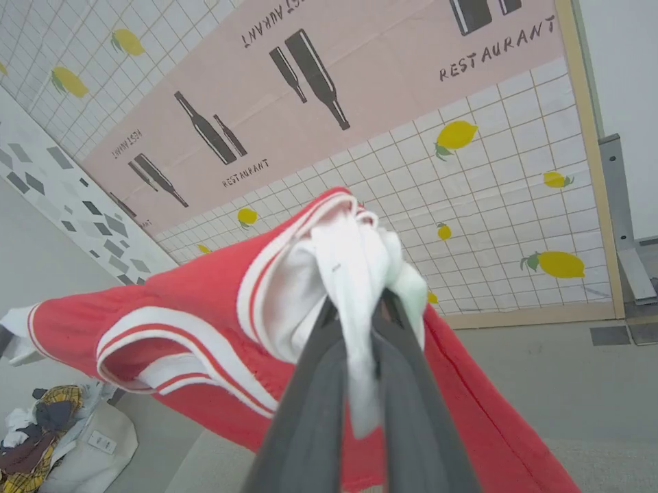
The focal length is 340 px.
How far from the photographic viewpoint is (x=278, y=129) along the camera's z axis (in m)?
0.73

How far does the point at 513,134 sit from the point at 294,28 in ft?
1.38

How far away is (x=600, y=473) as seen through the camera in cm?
31.0

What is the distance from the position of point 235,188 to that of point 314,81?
1.237 feet

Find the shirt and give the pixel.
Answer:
(186, 328)

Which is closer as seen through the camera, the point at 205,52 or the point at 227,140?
the point at 205,52

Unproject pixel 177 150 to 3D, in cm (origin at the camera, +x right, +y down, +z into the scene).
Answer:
(-38.1, -24.5, 88.3)

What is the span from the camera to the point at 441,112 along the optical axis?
58.1 cm

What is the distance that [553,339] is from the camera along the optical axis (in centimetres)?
77.4

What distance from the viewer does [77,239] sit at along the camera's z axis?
1.45m

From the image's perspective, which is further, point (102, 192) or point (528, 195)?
point (102, 192)

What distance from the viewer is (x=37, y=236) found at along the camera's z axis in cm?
152.3

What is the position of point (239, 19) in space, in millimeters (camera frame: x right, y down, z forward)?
(-159, -407, 609)

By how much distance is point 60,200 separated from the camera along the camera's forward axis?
50.60 inches

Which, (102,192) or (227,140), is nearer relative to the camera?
(227,140)

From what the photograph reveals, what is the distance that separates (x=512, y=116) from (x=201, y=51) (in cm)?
59.7

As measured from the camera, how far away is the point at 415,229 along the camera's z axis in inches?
30.29

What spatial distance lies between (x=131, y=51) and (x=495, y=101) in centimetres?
74.8
